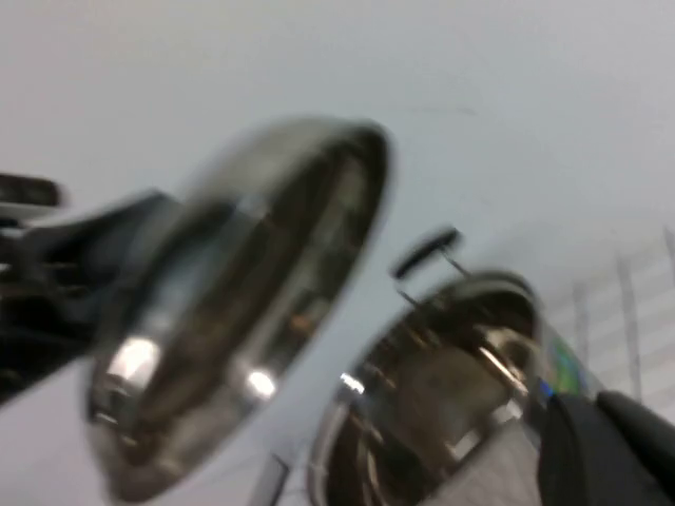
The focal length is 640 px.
Q: In this picture, how far from the camera is the spot at <671, 144>?
A: Close to 552 mm.
Q: Compute the depth of the spot at <655, 485> in camera coordinates.
A: Depth: 85 mm.
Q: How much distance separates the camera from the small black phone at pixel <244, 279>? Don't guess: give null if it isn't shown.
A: null
